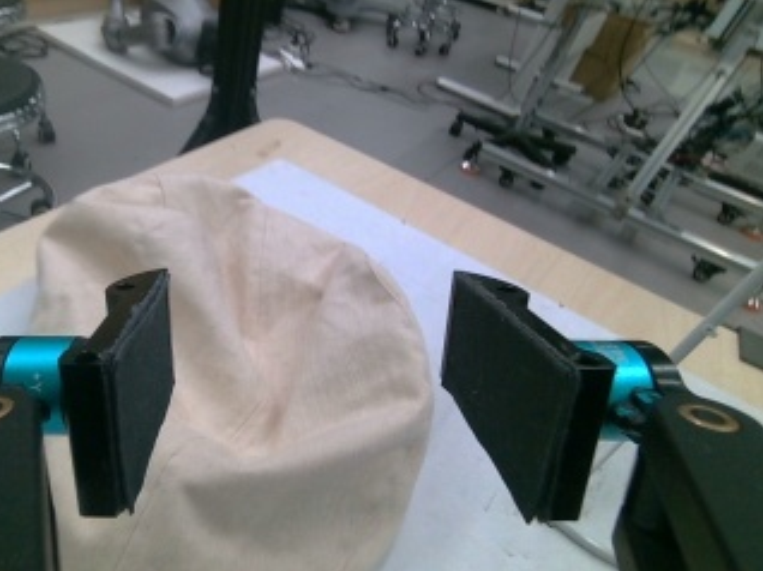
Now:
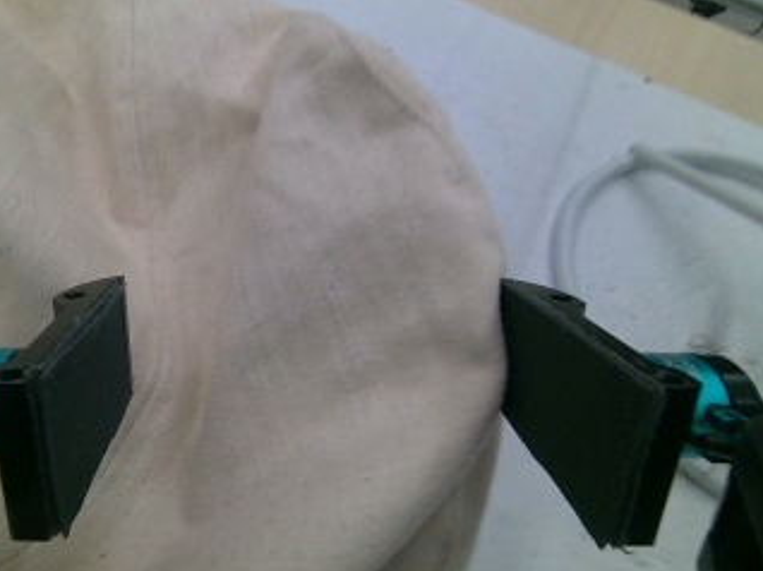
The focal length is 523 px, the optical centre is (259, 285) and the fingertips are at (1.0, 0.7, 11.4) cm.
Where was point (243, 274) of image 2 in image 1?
[310, 356]
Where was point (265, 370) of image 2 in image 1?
[315, 397]
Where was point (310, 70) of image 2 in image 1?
[350, 273]
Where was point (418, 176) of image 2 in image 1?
[391, 322]
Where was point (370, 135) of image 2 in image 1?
[374, 304]
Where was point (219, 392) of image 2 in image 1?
[292, 405]
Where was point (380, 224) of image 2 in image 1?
[372, 339]
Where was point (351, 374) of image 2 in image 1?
[354, 401]
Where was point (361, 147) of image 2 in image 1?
[369, 308]
